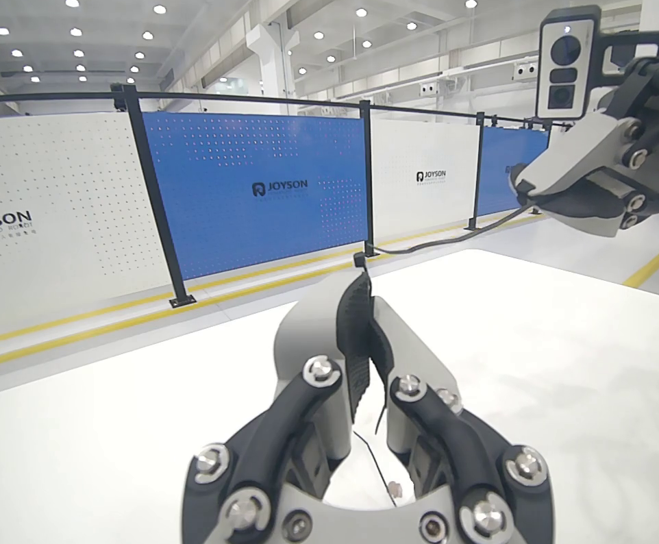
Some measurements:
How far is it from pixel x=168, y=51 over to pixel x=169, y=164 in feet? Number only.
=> 17.5
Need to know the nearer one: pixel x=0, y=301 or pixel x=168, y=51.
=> pixel x=0, y=301
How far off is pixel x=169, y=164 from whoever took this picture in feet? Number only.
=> 6.0
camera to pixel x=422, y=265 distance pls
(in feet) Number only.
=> 2.2
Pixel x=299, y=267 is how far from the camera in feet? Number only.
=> 8.7
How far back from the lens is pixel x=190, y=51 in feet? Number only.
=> 18.0
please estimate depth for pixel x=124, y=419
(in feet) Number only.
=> 1.0
